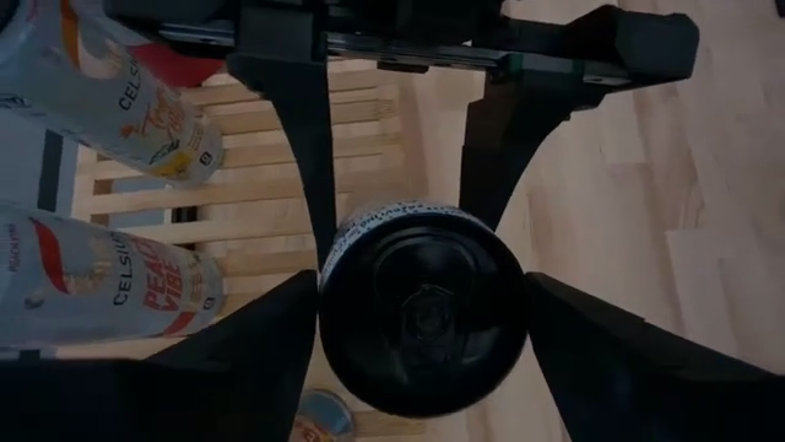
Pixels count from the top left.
[INFO] move to the white canned beverage at <77, 85> in tool frame: Left by 0.149m, up by 0.054m, forward by 0.085m
